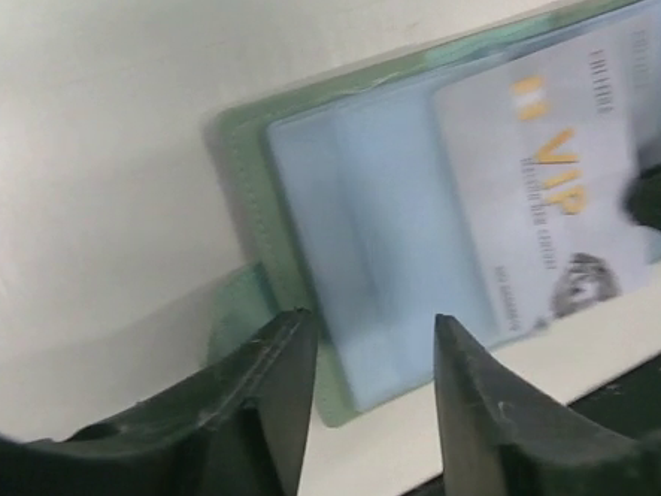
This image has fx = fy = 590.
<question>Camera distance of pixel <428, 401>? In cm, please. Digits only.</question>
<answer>20.4</answer>
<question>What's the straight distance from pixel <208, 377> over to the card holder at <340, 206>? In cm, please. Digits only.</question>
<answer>7.6</answer>
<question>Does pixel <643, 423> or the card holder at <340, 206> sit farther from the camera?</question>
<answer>pixel <643, 423></answer>
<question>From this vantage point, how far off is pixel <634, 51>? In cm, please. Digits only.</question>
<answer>17.6</answer>
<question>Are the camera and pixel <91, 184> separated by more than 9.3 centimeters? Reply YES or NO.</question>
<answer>YES</answer>
